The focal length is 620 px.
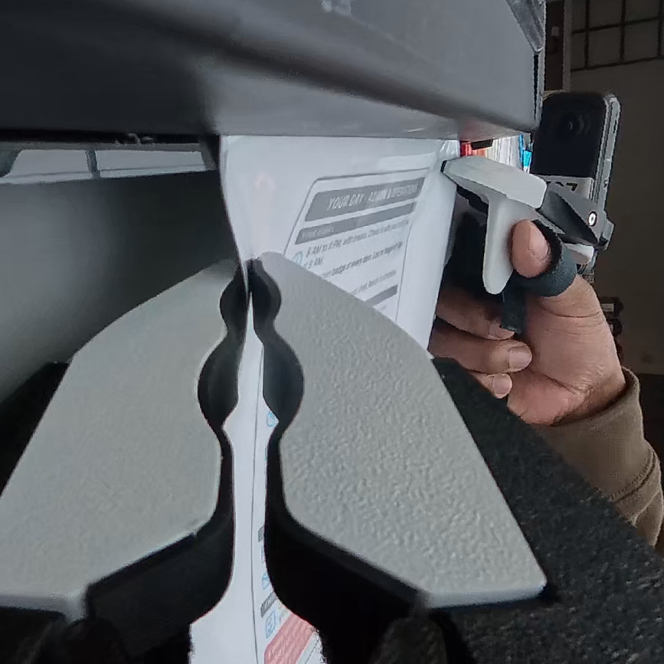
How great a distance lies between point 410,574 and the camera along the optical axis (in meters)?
0.068

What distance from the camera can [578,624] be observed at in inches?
2.59

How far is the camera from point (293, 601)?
0.076 meters

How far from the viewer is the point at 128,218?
5.11 inches

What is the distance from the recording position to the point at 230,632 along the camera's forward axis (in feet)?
0.556

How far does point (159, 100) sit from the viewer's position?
6.0 centimetres

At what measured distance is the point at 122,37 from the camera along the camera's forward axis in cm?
3.9

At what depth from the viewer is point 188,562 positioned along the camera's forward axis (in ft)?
0.225

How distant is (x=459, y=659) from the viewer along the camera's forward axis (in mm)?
62
